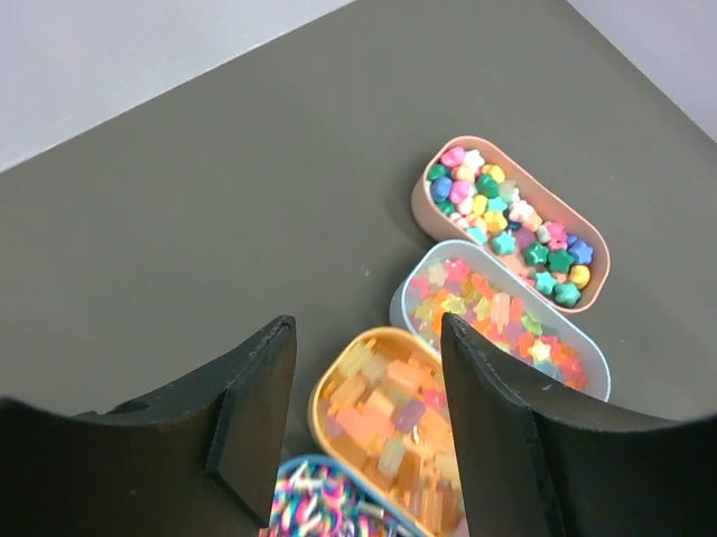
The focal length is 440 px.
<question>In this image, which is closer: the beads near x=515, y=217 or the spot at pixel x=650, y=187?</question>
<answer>It's the beads near x=515, y=217.</answer>
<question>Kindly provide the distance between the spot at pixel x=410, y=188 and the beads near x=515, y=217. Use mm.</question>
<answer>Estimated: 105mm.</answer>
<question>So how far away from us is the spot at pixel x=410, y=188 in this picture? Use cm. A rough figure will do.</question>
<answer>Estimated at 43cm.</answer>
